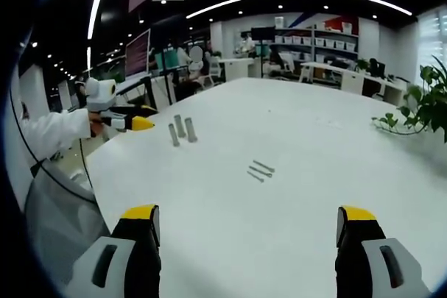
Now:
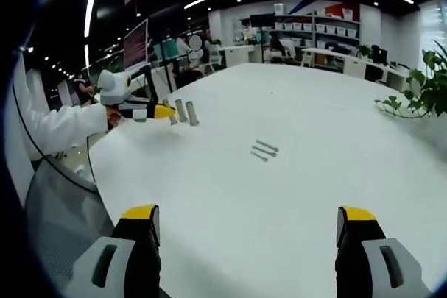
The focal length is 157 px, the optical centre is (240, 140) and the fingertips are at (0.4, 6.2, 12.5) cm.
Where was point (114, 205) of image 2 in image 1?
[111, 213]
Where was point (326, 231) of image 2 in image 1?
[322, 241]
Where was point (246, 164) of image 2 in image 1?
[242, 184]
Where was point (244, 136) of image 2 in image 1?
[240, 154]
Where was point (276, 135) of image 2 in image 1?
[272, 153]
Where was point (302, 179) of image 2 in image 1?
[296, 199]
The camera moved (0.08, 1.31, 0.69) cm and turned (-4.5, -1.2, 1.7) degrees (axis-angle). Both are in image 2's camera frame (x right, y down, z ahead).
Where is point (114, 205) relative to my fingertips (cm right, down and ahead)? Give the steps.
Match in image 1: (111, 213)
Lens distortion: too large to triangulate
Depth ≈ 20.8 cm
Right of the camera ≈ -24.2 cm
Down from the camera ≈ 12.5 cm
Offset = (right, down, depth) - fingertips = (-24.2, 12.5, 20.8) - (0.4, 6.2, 12.5) = (-24.6, 6.3, 8.3) cm
Would the fingertips close on that exact spot? no
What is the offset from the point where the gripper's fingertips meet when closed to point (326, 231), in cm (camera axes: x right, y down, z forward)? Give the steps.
Match in image 1: (322, 241)
Lens distortion: too large to triangulate
Depth ≈ 15.7 cm
Right of the camera ≈ 11.2 cm
Down from the camera ≈ 11.9 cm
Offset = (right, down, depth) - fingertips = (11.2, 11.9, 15.7) - (0.4, 6.2, 12.5) = (10.8, 5.7, 3.2) cm
Would the fingertips close on that exact spot? no
